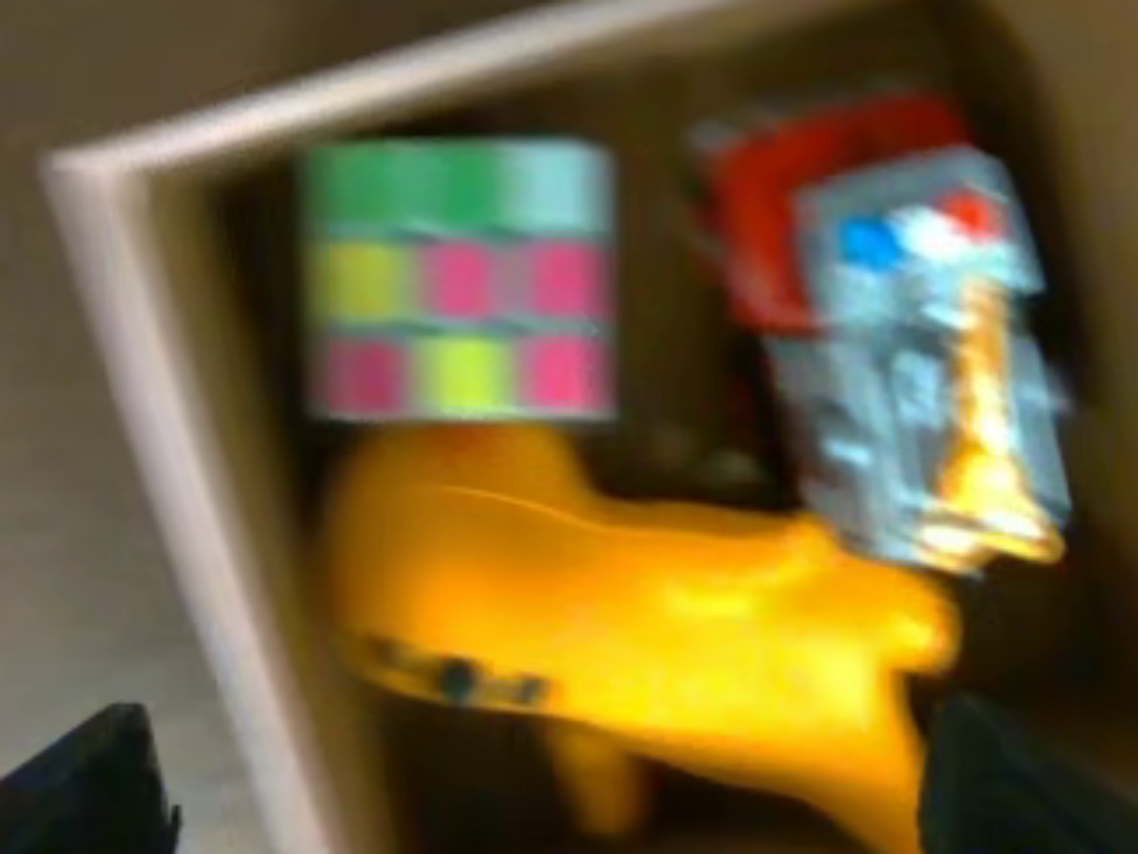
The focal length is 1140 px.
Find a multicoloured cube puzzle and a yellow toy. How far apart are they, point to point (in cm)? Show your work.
Multicoloured cube puzzle: pixel (456, 222), depth ≈ 22.6 cm
Yellow toy: pixel (705, 642), depth ≈ 23.6 cm
Offset across the image ≈ 10.0 cm
Depth offset = 23.6 - 22.6 = 1.0 cm
Straight-line distance = sqrt(offset across the image^2 + depth offset^2) = sqrt(10.0^2 + 1.0^2) = 10.0 cm
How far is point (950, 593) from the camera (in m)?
0.300
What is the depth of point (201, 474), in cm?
19.1
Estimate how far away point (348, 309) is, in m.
0.228
